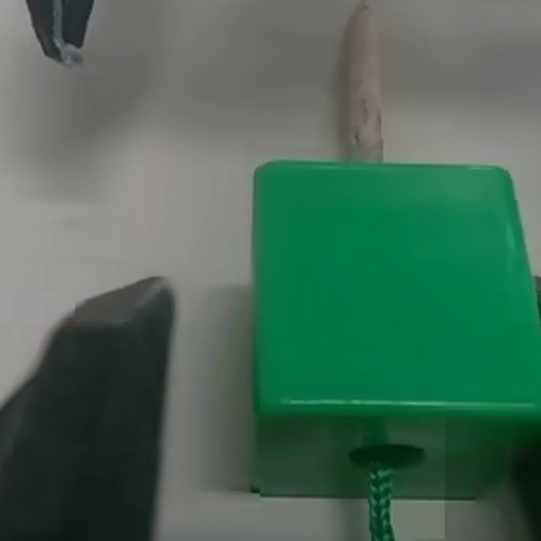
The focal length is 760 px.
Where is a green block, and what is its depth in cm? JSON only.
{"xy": [399, 332], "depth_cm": 7.5}
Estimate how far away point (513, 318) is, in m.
0.08
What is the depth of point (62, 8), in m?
0.09
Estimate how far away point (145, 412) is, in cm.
7.7
